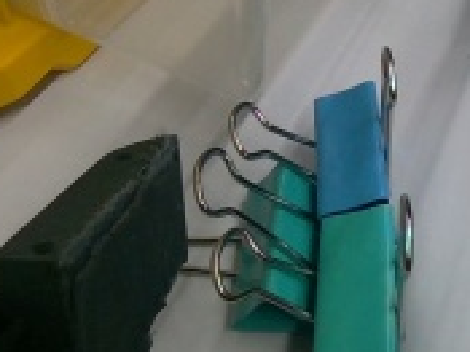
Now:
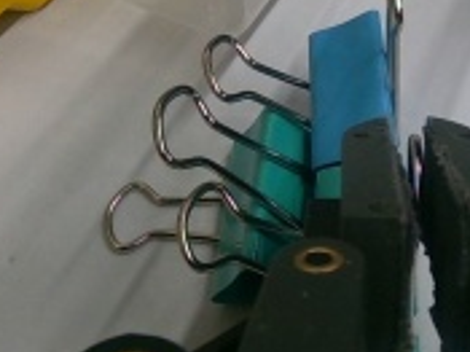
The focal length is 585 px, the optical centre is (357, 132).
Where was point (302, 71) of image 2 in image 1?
[307, 130]
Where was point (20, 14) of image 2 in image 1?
[59, 73]
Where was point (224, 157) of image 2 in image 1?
[241, 202]
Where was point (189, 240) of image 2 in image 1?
[220, 275]
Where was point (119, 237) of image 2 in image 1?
hidden
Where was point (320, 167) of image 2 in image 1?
[325, 216]
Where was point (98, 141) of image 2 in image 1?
hidden
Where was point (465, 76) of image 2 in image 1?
[447, 133]
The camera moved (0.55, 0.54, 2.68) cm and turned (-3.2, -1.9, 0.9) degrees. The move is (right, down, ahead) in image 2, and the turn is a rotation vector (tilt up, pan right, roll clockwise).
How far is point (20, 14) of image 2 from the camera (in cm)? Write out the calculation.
In image 1: (59, 73)
Lens distortion: small
With the camera's turn undone = (59, 73) rotated by (3.2, 1.9, -0.9) degrees = (80, 46)
Disparity in x = 80 - 20 = 60 px
Pixels from centre = 80 - 357 = -277 px
Depth = (focal length * move right - pixels from centre * move ahead) / disparity = (585 * 0.55 - (-277) * 2.68) / 60 = (321.75 - (-742.36)) / 60 = 1064.11 / 60 = 17.7 cm
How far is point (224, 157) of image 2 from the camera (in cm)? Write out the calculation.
In image 1: (241, 202)
Lens distortion: small
With the camera's turn undone = (241, 202) rotated by (3.2, 1.9, -0.9) degrees = (262, 170)
Disparity in x = 262 - 224 = 38 px
Pixels from centre = 262 - 357 = -95 px
Depth = (focal length * move right - pixels from centre * move ahead) / disparity = (585 * 0.55 - (-95) * 2.68) / 38 = (321.75 - (-254.6)) / 38 = 576.35 / 38 = 15.2 cm
